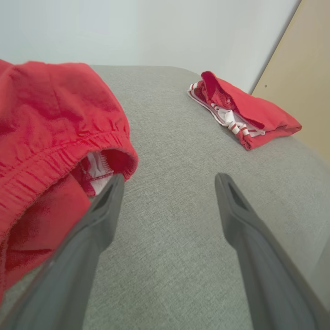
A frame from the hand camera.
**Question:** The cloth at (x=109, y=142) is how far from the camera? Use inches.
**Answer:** Around 6 in.

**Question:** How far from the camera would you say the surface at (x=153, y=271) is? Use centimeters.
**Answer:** It's roughly 17 cm from the lens.

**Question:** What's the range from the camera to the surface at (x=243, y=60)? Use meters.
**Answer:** Roughly 1.05 m from the viewpoint.

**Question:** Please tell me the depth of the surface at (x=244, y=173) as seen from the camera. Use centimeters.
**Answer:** About 30 cm.

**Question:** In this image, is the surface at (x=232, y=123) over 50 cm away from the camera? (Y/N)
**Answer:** N

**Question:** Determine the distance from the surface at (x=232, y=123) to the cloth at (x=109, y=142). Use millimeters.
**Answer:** It comes to 250 mm.

